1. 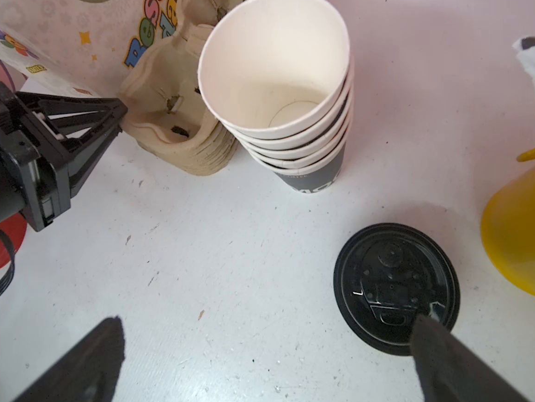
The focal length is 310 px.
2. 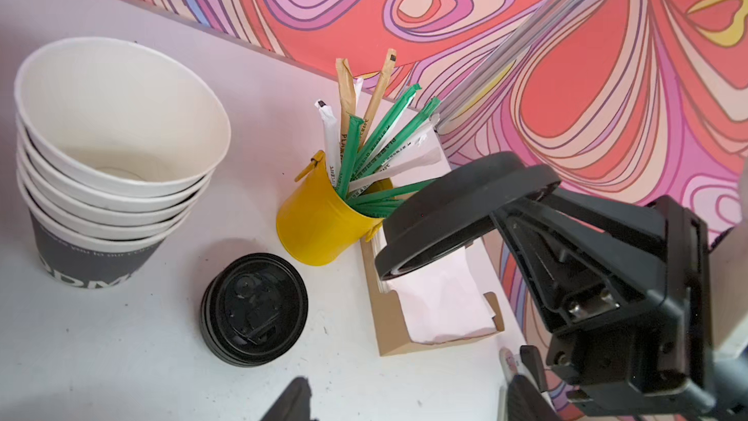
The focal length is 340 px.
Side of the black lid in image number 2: left.
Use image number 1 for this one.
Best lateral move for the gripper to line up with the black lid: right.
